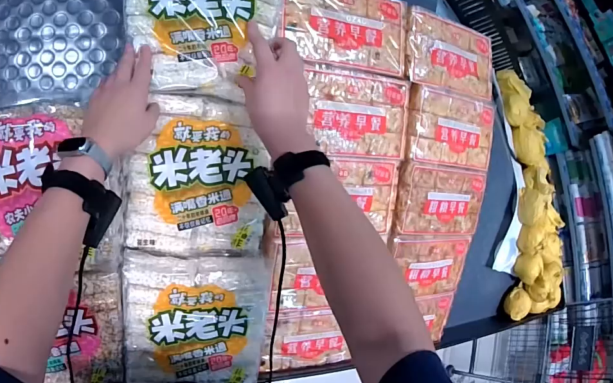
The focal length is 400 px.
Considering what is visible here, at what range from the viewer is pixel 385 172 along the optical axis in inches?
26.58

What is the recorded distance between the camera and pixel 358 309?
0.384 m

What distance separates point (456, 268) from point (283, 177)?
53.7 centimetres

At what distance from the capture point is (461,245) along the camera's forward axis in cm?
80.6

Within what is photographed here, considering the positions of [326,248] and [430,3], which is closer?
[326,248]

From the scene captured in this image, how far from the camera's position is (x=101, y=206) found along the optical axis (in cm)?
37.9

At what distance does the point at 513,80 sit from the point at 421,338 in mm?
926

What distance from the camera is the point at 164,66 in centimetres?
49.5

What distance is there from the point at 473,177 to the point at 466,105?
0.148 meters

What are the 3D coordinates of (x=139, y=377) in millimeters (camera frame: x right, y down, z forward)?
(-249, 292, 526)

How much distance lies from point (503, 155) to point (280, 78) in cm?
68.3

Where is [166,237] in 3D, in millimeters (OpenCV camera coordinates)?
(-206, 68, 558)

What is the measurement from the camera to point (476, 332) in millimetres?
1093

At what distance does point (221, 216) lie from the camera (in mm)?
580

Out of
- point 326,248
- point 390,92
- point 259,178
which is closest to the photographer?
point 326,248

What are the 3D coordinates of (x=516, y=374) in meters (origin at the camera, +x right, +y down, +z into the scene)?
(0.937, 0.701, 1.366)

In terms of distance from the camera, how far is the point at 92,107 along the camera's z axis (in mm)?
421

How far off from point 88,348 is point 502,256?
982 mm

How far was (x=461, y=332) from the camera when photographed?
1.029 meters

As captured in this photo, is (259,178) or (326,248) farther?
(259,178)

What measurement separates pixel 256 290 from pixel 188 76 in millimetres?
328

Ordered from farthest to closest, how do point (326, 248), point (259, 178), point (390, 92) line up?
point (390, 92) > point (259, 178) > point (326, 248)
